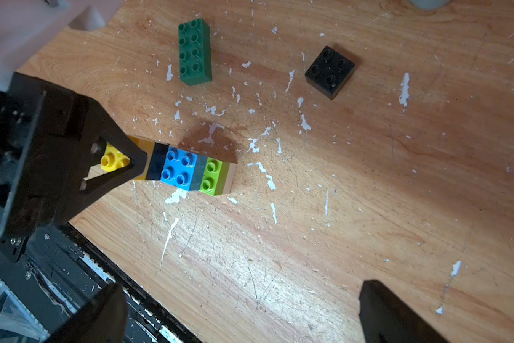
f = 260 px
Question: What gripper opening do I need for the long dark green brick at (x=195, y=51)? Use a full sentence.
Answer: The real-world width of the long dark green brick at (x=195, y=51) is close to 3.5 centimetres.

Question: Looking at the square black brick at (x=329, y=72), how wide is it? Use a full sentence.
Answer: A gripper closing on the square black brick at (x=329, y=72) needs an opening of about 3.4 centimetres.

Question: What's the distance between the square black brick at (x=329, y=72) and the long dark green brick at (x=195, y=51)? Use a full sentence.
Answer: The actual distance between the square black brick at (x=329, y=72) and the long dark green brick at (x=195, y=51) is close to 14.6 centimetres.

